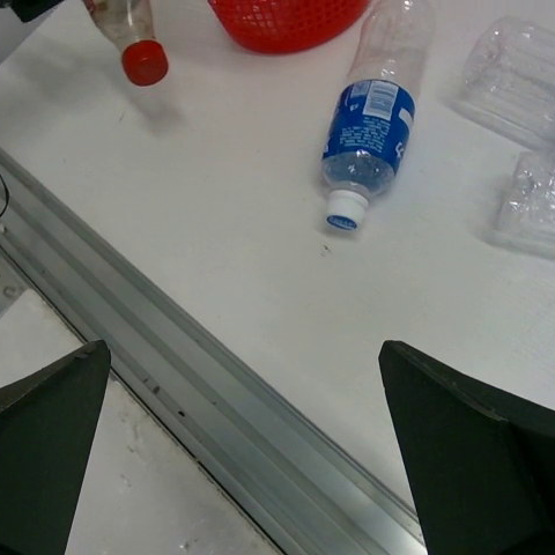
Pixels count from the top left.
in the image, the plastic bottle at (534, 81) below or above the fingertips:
Above.
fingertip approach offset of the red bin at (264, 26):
41.0 centimetres.
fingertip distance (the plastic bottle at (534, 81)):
37.7 centimetres.
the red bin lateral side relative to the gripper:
Right.
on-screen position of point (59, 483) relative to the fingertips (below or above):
Below.
